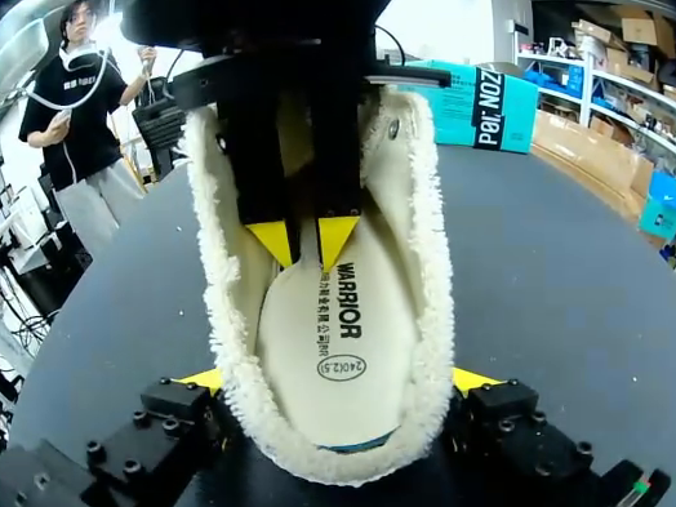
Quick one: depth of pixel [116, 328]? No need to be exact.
132 millimetres
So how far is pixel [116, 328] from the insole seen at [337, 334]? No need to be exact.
154 millimetres
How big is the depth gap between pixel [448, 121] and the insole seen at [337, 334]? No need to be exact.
283 millimetres
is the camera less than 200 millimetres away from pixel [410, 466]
yes
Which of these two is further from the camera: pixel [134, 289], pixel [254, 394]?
pixel [134, 289]
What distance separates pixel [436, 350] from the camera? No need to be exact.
65 millimetres
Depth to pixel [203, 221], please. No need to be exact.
89 millimetres
